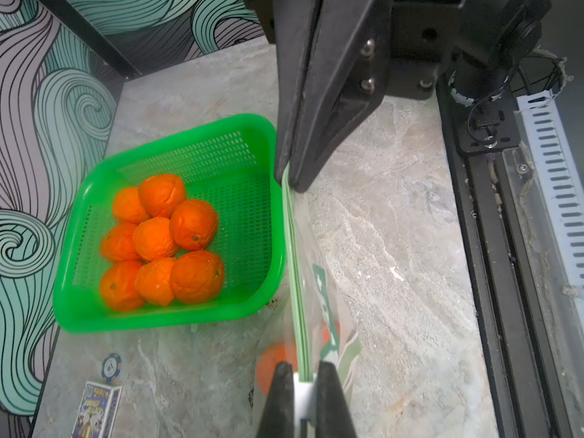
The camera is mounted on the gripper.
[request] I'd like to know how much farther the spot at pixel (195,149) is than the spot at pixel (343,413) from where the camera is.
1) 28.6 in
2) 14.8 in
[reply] 2
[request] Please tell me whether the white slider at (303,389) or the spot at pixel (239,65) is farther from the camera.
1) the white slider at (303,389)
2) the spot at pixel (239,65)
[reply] 2
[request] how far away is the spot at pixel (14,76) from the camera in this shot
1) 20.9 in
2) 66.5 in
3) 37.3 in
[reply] 1
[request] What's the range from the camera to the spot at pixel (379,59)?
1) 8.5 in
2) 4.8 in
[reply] 2
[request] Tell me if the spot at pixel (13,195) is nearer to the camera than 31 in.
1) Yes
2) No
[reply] 1
